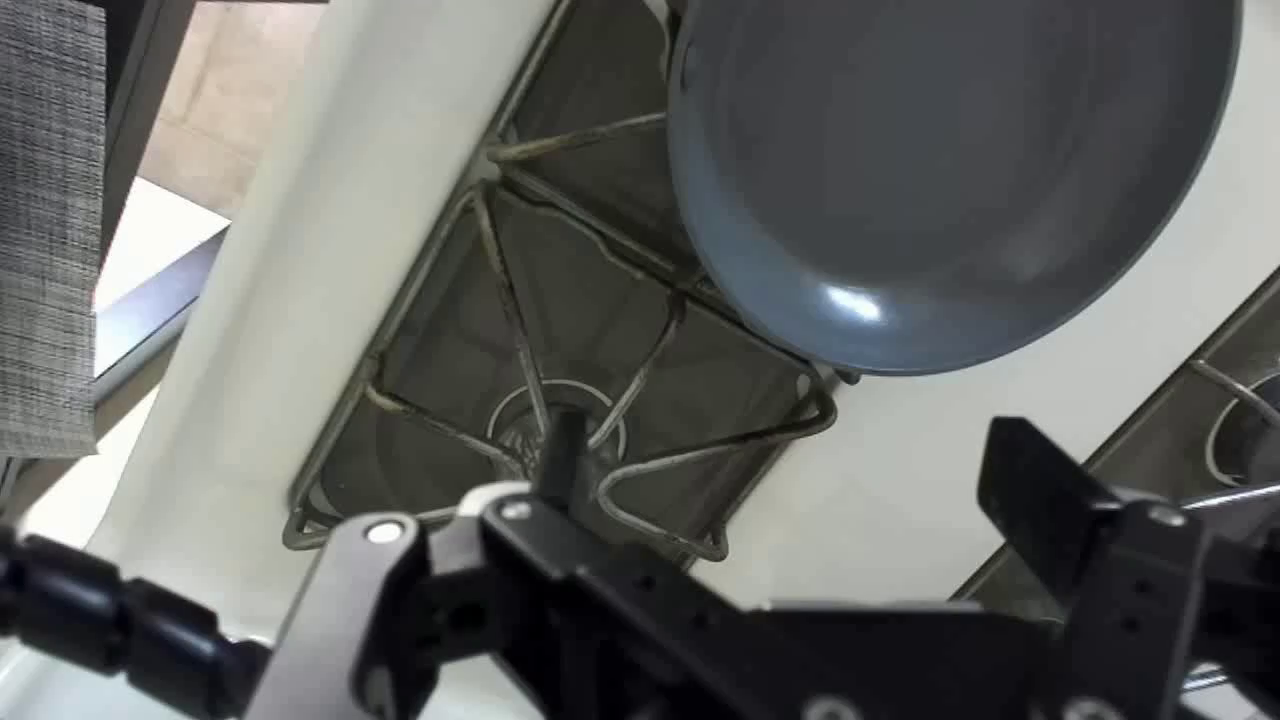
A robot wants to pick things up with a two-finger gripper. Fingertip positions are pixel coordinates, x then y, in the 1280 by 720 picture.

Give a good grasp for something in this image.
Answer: [[484, 313], [540, 298]]

